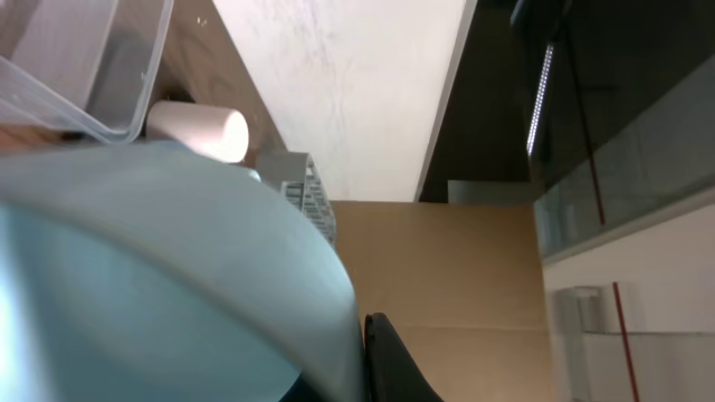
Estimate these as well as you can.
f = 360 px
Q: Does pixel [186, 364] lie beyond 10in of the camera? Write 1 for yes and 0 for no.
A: 0
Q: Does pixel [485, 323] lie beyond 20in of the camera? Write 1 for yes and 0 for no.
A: 1
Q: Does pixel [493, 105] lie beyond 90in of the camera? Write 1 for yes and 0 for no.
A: 0
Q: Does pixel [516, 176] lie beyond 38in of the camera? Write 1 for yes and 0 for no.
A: 1
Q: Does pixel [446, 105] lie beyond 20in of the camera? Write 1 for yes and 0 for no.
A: 1
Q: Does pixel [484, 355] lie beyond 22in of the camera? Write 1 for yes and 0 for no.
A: 1
